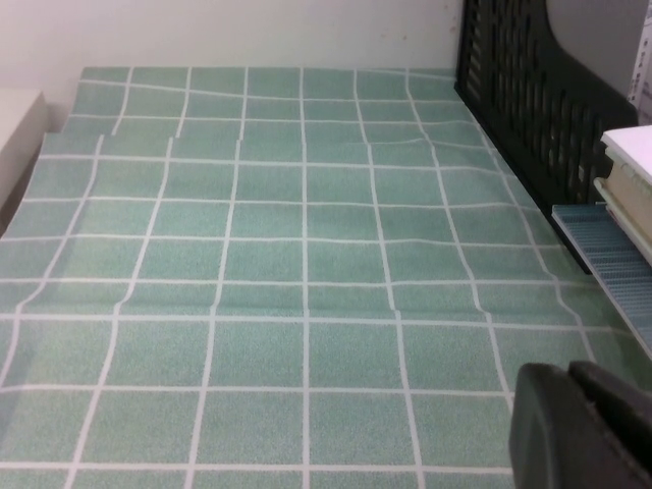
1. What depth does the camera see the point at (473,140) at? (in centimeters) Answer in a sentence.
Looking through the camera, the point at (473,140) is about 50.3 centimeters away.
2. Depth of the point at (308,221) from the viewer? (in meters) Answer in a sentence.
The point at (308,221) is at a depth of 0.406 meters.
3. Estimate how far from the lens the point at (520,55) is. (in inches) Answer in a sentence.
In camera coordinates, the point at (520,55) has a depth of 17.5 inches.
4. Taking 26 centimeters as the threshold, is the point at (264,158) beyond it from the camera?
yes
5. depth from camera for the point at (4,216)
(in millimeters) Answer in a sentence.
Along the camera's viewing axis, the point at (4,216) is 471 millimeters out.
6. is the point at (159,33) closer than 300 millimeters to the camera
no
